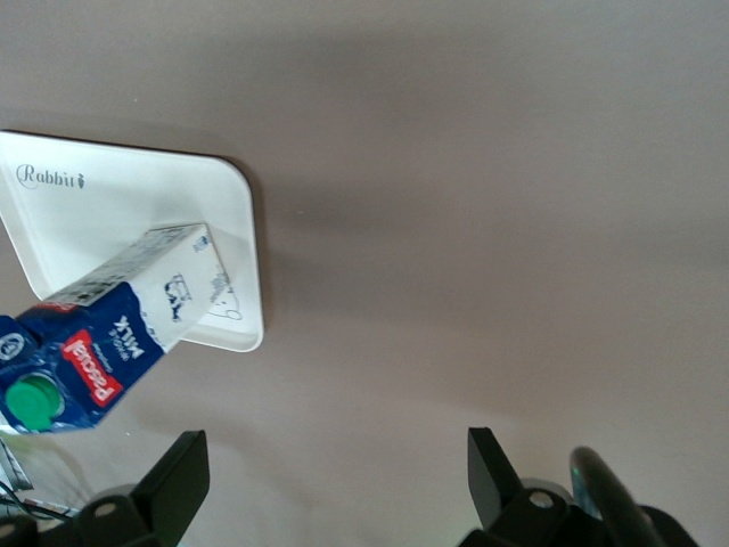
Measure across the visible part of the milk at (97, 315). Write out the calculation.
Real size: about 9.3 cm
Endpoints: (76, 280), (136, 381)
Size in pixels = sqrt((136 - 76)^2 + (381 - 280)^2) = 117 px
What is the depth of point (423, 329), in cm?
42.5
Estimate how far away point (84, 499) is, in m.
0.834
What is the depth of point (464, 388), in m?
0.449
